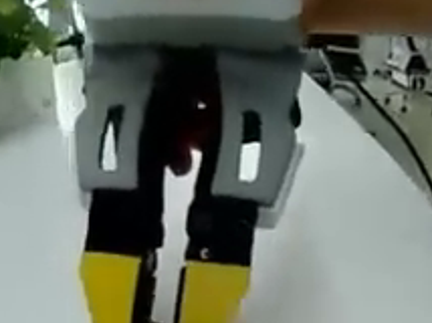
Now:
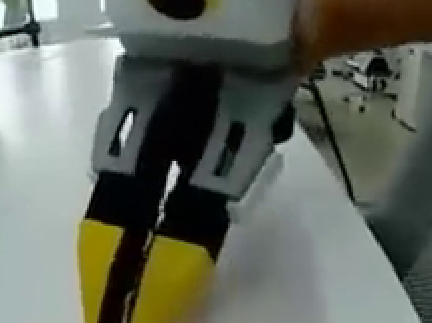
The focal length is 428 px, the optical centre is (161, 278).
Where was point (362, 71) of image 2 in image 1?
[401, 70]
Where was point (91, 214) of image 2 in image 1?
moved
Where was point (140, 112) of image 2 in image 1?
moved
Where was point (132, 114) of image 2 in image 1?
moved
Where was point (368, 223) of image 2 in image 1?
out of view
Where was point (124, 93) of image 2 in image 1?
moved
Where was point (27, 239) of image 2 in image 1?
hidden
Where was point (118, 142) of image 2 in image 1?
moved
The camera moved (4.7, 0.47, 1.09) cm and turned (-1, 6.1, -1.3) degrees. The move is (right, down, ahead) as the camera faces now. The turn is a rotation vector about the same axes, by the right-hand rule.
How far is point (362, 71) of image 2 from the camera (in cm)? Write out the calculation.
In image 1: (401, 70)
Lens distortion: too large to triangulate
Depth by eye ≈ 365.5 cm
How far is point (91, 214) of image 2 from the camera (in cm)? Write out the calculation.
In image 1: it moved, so can't triangulate
Depth by eye ≈ 17.4 cm
